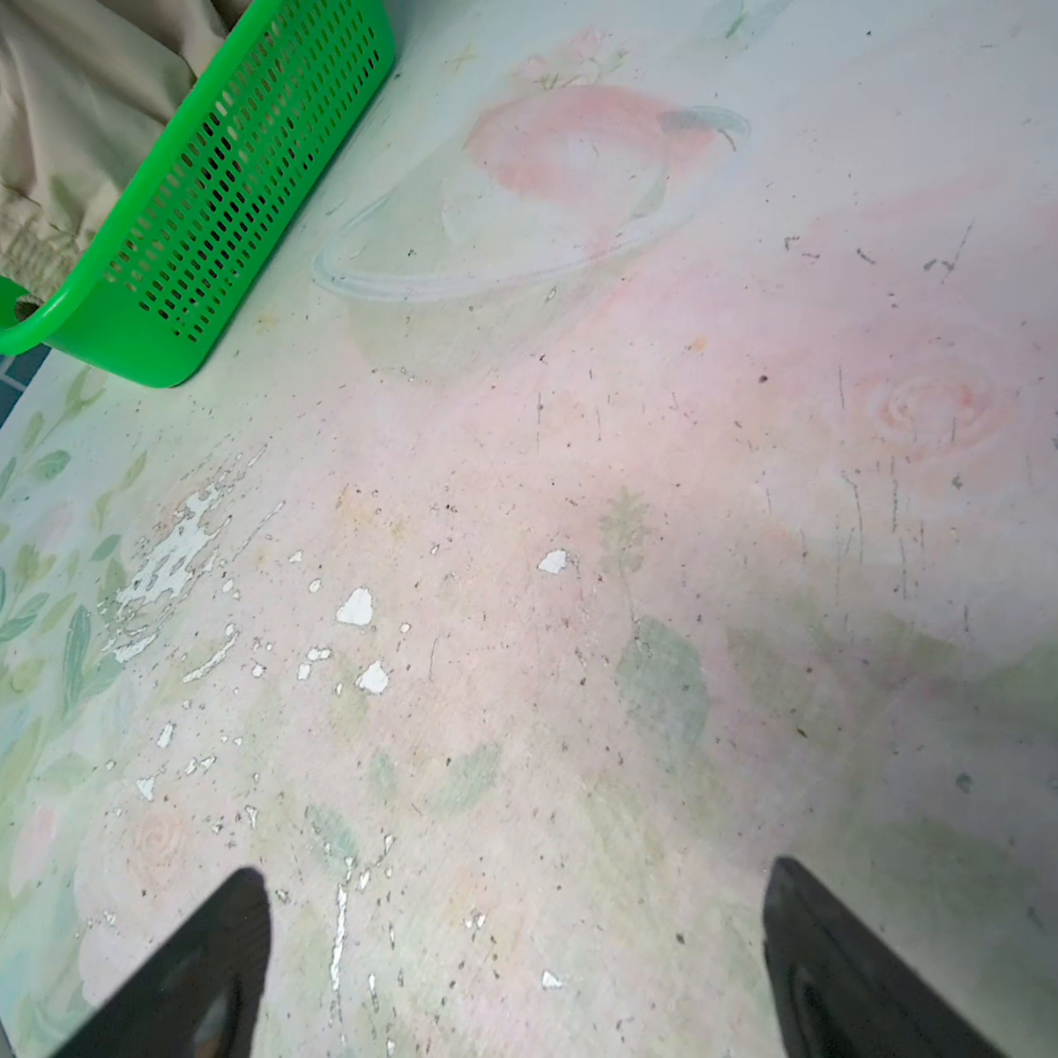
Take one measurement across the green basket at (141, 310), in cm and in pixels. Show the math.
True span ≈ 32.6 cm
Edge pixels: (22, 352), (394, 47)
Apparent span = √((394 - 22)² + (352 - 47)²) = 481 px
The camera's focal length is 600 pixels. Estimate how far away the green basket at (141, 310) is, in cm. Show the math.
Depth = focal length × true span / apparent span = 600 × 32.6 / 481 = 40.7 cm
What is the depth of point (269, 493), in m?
0.346
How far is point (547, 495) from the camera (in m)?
0.259
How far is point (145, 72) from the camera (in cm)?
36.6
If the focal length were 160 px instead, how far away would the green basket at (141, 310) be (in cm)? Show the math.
Depth = focal length × true span / apparent span = 160 × 32.6 / 481 = 10.8 cm
